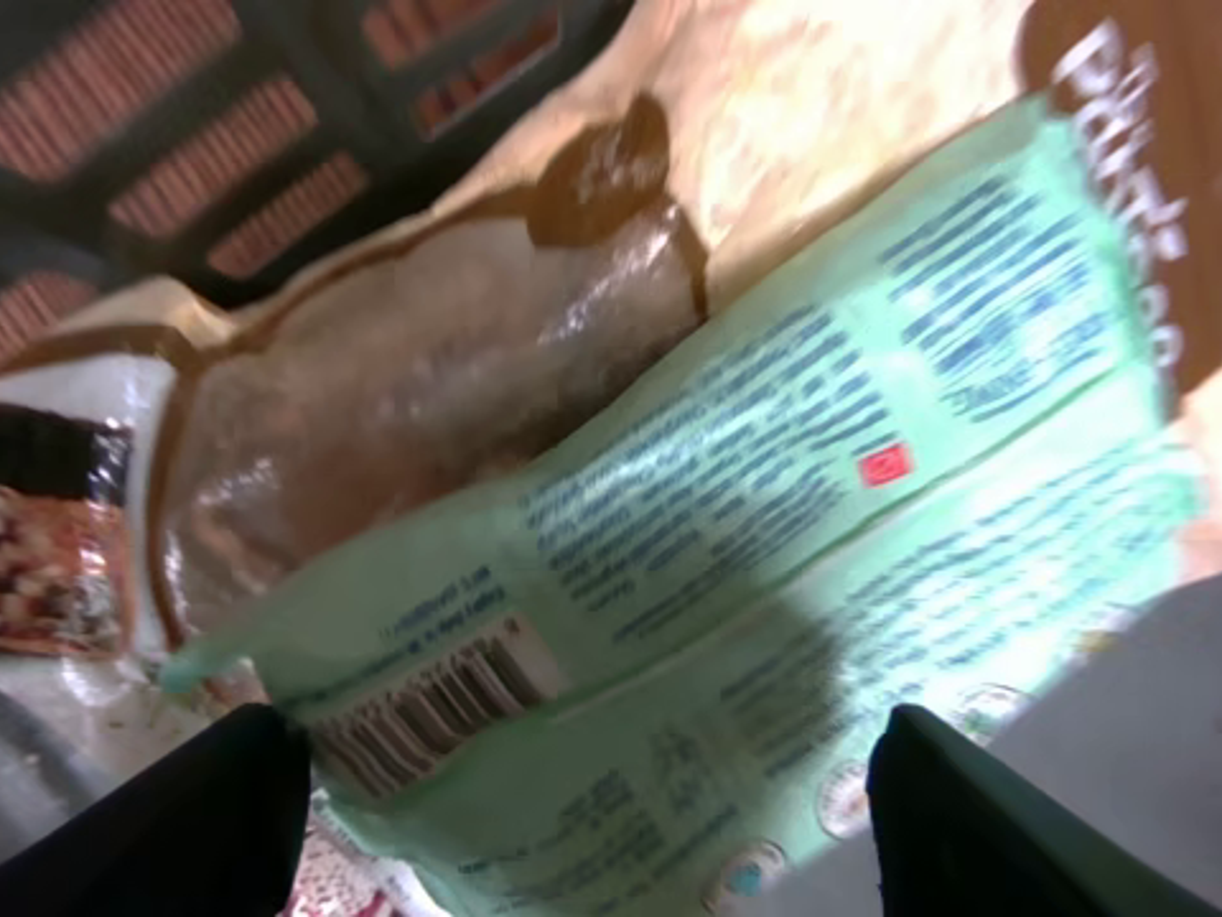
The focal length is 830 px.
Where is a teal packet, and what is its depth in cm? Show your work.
Position in the image: (594, 663)
Opposite edges: (359, 844), (1144, 327)
Apparent size = √((1144 − 359)² + (844 − 327)²) = 940 px
True size ≈ 11.0 cm
Distance from the camera = focal length × true size ÷ apparent size = 830 × 11.0 ÷ 940 = 9.7 cm
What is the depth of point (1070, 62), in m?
0.106
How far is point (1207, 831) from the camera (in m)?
0.161
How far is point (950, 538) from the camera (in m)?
0.101
